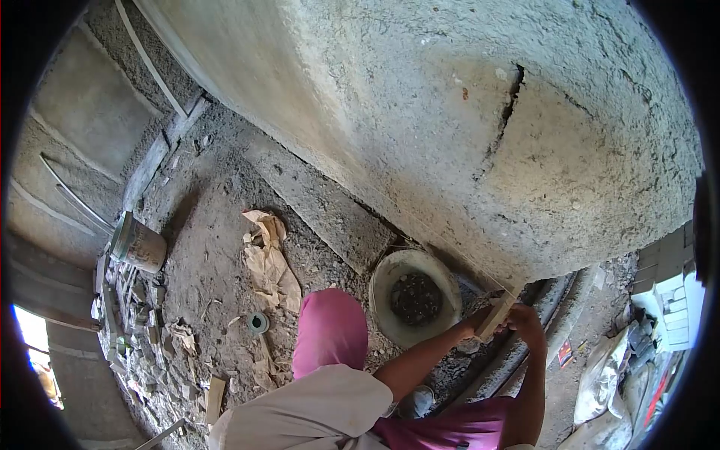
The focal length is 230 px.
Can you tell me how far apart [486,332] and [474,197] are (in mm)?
289

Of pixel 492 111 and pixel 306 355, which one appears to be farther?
pixel 306 355

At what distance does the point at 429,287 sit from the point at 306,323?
0.435 meters

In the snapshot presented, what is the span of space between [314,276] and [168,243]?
46.04 inches

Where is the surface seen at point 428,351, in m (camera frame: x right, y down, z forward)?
(0.130, 0.229, 0.378)

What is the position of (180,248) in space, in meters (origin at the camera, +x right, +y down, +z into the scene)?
(-1.099, 0.116, 1.100)

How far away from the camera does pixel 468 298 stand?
26.68 inches

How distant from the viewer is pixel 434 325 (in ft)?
2.112

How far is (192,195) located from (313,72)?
4.710 ft

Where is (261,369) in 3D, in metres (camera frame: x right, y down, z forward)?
(-0.395, 0.565, 0.745)

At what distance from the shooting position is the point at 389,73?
22.0 cm

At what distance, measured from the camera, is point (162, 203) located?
4.430 feet

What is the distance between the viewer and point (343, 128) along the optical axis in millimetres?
395

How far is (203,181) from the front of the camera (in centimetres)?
125.8

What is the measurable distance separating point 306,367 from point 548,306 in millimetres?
715

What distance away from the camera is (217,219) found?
1.061 metres

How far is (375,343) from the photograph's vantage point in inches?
27.69

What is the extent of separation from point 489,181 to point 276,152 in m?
1.075

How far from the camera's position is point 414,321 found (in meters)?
0.668

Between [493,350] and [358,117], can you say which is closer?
[358,117]

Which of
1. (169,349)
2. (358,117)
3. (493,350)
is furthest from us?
(169,349)

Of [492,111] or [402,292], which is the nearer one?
[492,111]

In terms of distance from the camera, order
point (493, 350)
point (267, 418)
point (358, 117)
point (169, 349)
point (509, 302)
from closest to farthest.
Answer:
point (267, 418) → point (358, 117) → point (509, 302) → point (493, 350) → point (169, 349)
